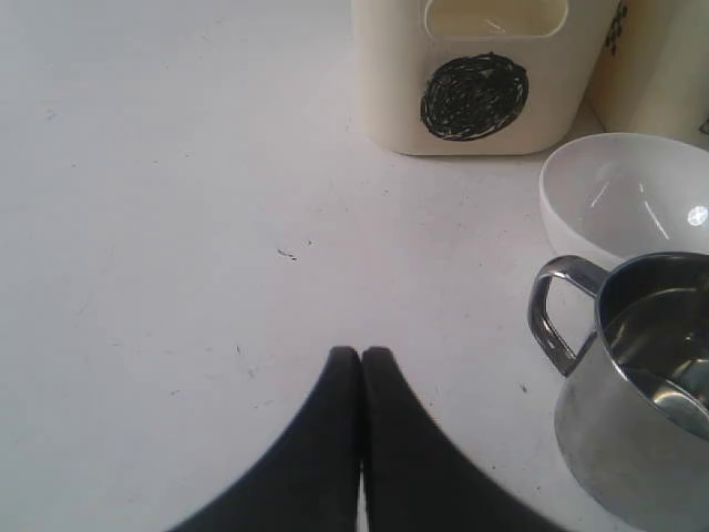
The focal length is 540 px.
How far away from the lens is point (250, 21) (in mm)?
564

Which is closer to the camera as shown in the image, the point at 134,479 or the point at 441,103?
the point at 134,479

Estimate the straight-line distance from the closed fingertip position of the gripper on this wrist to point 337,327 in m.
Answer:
0.17

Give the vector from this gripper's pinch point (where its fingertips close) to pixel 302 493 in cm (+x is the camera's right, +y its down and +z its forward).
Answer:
(-0.8, -0.2, -5.4)

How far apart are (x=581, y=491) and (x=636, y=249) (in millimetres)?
156

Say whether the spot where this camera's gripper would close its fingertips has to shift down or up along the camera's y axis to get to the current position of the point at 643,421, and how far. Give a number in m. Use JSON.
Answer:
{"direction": "down", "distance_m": 0.023}

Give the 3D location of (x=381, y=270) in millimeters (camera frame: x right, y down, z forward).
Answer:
(16, 17, 315)

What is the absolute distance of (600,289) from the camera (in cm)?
20.0

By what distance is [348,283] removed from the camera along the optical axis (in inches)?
12.10

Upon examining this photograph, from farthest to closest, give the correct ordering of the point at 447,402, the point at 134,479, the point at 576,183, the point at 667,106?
1. the point at 667,106
2. the point at 576,183
3. the point at 447,402
4. the point at 134,479

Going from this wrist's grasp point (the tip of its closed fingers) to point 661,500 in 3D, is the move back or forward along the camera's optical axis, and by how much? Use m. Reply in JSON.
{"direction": "forward", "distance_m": 0.070}

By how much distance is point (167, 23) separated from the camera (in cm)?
55.9

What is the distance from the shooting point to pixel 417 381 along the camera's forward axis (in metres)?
0.26

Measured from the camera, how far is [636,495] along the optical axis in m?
0.20

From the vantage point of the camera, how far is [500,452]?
0.776 ft

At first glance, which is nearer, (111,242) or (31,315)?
(31,315)

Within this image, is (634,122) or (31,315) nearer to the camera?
(31,315)

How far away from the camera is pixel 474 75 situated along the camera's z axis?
33.8 cm

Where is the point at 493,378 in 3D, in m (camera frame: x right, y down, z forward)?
(0.067, 0.066, 0.263)

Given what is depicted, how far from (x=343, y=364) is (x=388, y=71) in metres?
0.27

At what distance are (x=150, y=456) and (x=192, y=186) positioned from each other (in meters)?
0.19

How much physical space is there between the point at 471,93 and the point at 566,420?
0.21 meters

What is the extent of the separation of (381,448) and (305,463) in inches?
0.45

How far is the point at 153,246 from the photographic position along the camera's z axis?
1.077ft

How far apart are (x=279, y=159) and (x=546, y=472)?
10.38 inches

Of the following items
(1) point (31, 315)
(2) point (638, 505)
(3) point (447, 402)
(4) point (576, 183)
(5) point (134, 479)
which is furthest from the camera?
(4) point (576, 183)

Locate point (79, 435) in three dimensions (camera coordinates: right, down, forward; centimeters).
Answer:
(-12.1, 8.5, 24.2)
